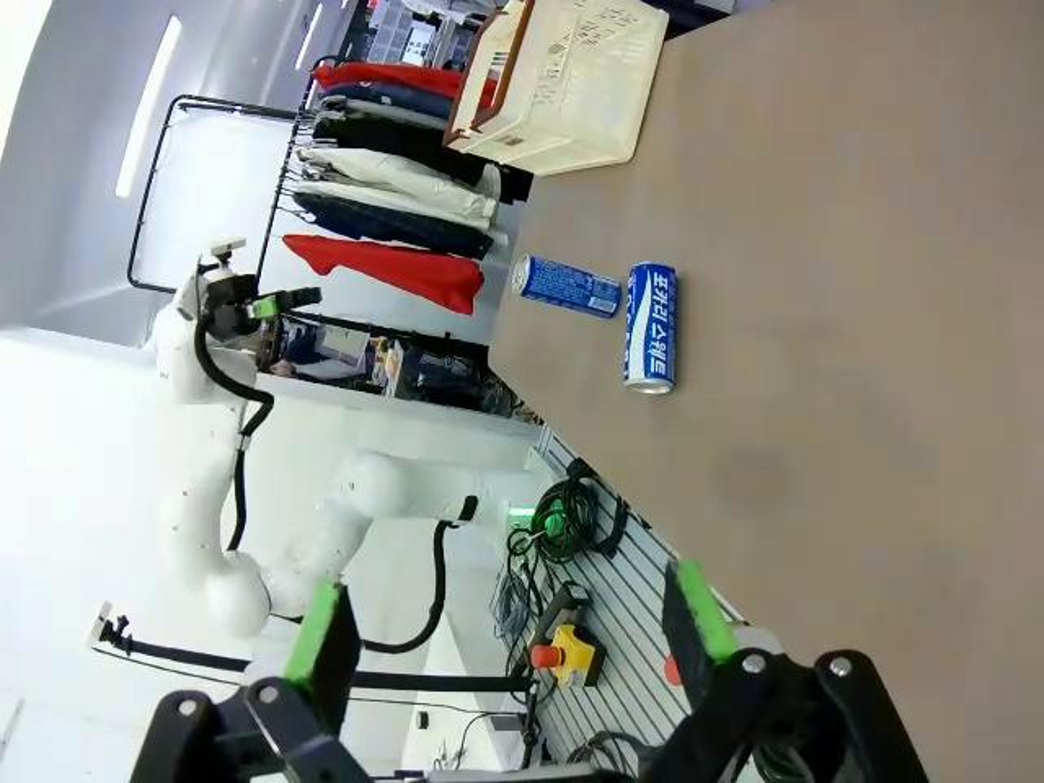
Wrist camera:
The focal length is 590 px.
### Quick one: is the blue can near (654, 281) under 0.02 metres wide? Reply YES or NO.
NO

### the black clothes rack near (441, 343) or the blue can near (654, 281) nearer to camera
blue can

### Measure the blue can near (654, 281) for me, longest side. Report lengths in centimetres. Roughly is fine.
14

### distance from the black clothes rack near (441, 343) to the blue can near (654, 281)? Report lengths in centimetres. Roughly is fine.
265

